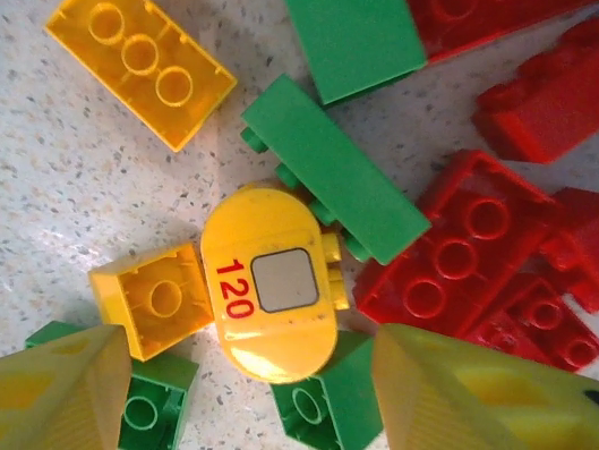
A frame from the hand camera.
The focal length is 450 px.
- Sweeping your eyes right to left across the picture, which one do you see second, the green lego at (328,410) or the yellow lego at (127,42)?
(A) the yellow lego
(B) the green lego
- (A) the yellow lego
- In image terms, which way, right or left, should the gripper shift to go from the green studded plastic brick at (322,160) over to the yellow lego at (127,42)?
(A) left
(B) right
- (A) left
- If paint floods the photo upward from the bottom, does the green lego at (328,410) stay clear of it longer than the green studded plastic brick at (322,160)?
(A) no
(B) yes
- (A) no
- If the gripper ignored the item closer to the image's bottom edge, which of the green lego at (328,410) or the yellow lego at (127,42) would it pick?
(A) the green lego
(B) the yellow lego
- (B) the yellow lego
